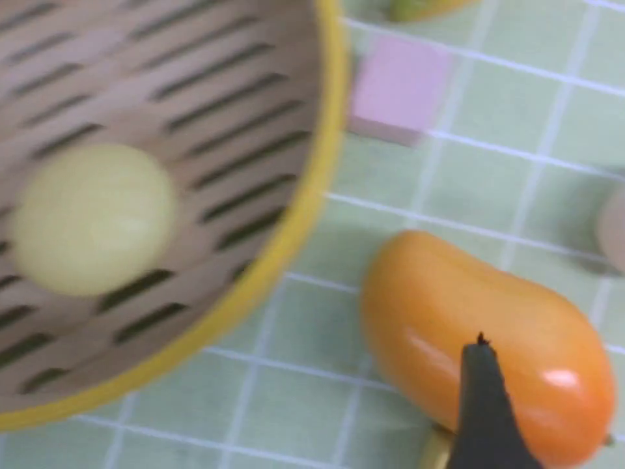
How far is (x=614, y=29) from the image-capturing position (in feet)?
0.867

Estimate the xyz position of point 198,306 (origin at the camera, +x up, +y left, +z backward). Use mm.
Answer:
(-29, 46, -241)

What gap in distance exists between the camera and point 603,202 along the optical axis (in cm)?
26.2

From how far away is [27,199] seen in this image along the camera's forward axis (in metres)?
0.235

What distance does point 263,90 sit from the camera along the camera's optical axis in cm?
24.8

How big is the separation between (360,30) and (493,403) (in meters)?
0.221

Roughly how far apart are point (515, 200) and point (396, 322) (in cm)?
8.8

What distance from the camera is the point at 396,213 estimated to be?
270 millimetres

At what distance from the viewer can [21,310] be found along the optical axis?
28.0cm

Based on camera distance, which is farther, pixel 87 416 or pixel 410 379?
pixel 87 416

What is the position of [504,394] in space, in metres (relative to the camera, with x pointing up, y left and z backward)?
(-0.026, -0.031, -0.093)

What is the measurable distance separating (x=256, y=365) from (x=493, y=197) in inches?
5.23

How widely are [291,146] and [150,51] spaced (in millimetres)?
73

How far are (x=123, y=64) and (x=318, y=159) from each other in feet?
0.345

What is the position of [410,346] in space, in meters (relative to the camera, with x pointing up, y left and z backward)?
(-0.043, -0.037, -0.221)

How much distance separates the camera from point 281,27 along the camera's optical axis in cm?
24.1

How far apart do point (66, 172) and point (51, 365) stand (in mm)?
77

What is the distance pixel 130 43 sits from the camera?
25.8 cm

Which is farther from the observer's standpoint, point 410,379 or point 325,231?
point 325,231

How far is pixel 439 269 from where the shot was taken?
224 millimetres
